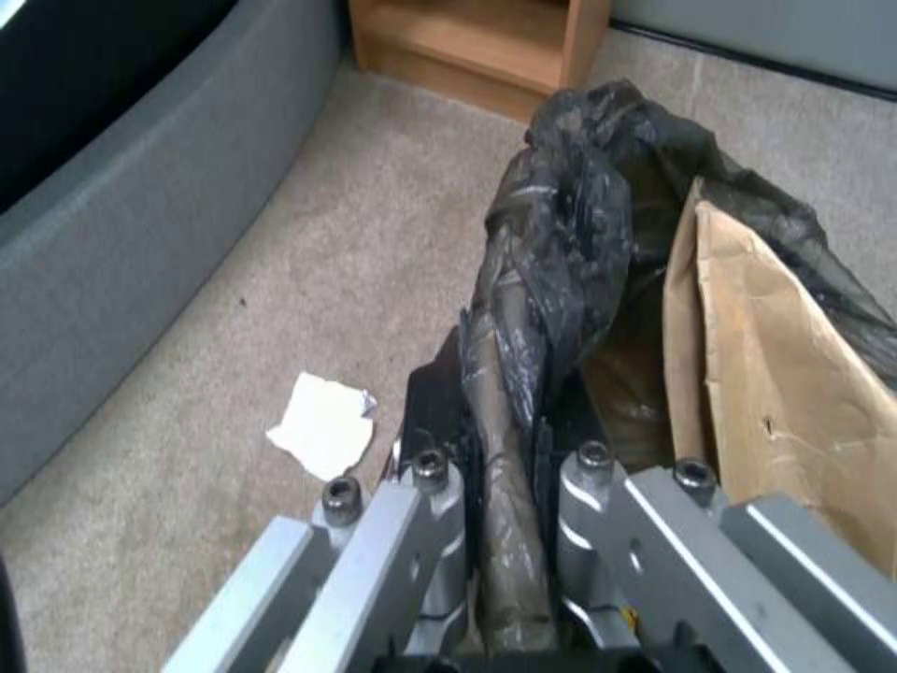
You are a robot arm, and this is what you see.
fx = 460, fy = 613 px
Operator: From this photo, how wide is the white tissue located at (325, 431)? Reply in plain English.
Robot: In reality, the white tissue located at (325, 431) is 10.9 cm wide.
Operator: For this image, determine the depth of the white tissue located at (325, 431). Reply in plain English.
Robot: Along the camera's viewing axis, the white tissue located at (325, 431) is 53.6 cm out.
